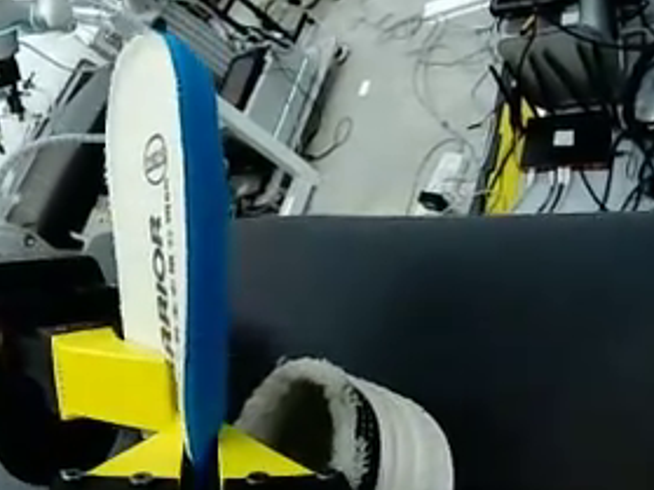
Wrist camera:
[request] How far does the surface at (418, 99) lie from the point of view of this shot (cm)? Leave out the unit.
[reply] 153
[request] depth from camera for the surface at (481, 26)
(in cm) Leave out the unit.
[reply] 147
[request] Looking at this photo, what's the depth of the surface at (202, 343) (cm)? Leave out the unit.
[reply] 11
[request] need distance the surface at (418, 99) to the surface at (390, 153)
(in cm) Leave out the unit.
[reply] 21
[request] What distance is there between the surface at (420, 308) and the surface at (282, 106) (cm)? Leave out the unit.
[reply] 162
